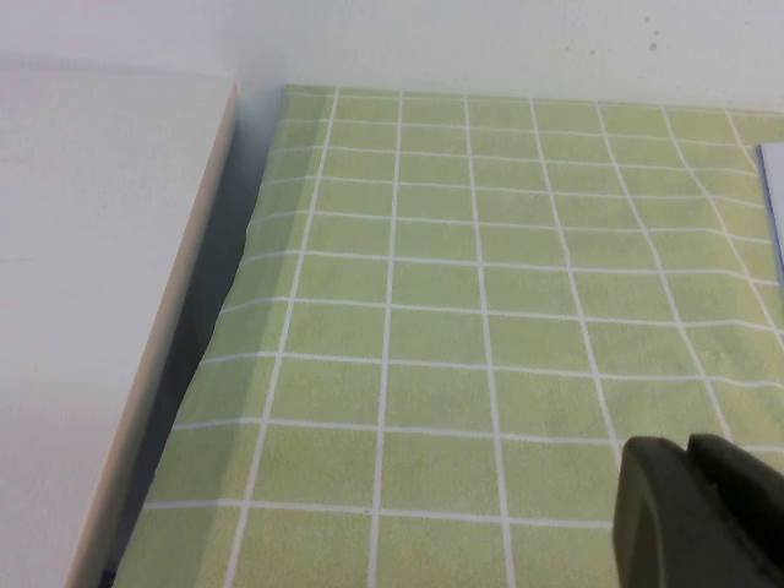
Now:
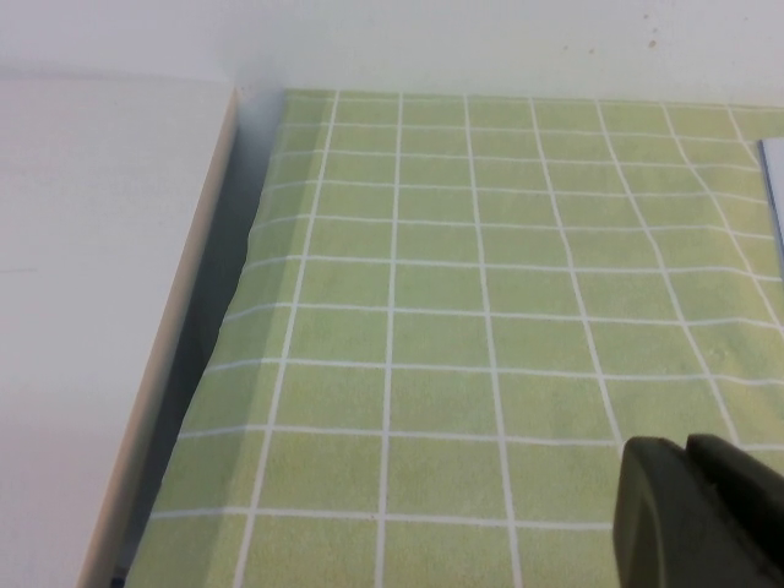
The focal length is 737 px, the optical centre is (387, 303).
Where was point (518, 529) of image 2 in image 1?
[512, 526]
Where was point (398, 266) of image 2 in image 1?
[396, 263]
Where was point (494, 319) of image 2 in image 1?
[491, 317]
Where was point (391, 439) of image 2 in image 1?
[386, 434]
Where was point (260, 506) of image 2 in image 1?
[254, 499]
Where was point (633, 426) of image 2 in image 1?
[629, 426]
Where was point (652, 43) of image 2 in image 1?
[653, 46]
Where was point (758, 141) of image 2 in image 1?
[757, 146]
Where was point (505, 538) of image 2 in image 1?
[498, 535]
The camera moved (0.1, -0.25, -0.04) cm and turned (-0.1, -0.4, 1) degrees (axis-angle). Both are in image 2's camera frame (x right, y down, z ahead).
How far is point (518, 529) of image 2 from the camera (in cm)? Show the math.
Match in image 1: (512, 526)
Lens distortion: small
With the camera's turn undone = (512, 526) rotated by (0.1, 0.4, -1) degrees = (521, 523)
Disparity in y = 523 - 529 = -6 px, too small to triangulate
Estimated depth ≈ 27.8 cm
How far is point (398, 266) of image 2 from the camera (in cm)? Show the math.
Match in image 1: (396, 263)
Lens distortion: small
With the camera's turn undone = (396, 263) rotated by (0.1, 0.4, -1) degrees = (400, 262)
Disparity in y = 262 - 266 = -4 px, too small to triangulate
Estimated depth ≈ 40.1 cm
